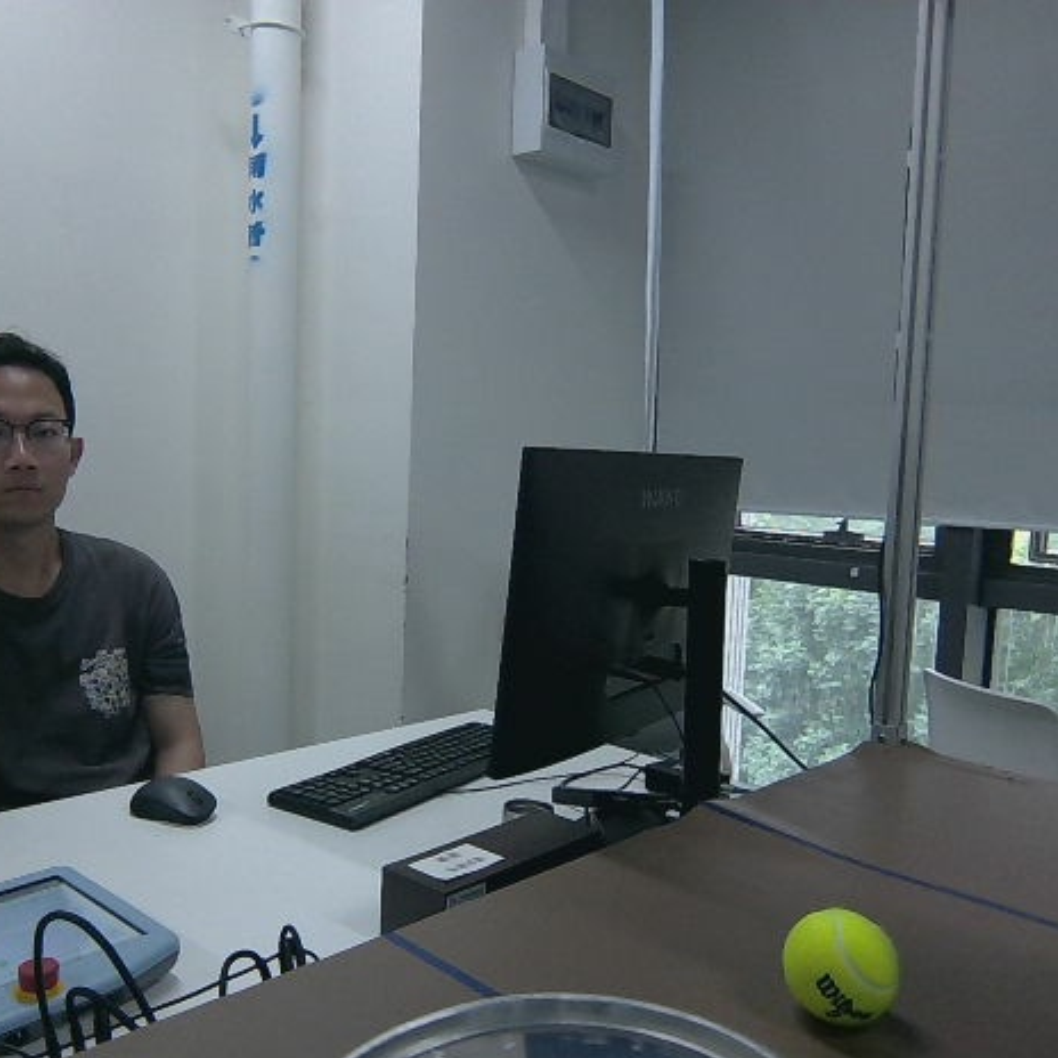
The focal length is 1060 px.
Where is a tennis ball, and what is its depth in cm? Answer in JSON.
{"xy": [840, 963], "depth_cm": 62.8}
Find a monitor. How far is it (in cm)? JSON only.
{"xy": [623, 534], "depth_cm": 111.8}
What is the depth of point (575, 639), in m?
1.070
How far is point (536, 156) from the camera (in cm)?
260.0
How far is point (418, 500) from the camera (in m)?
2.439
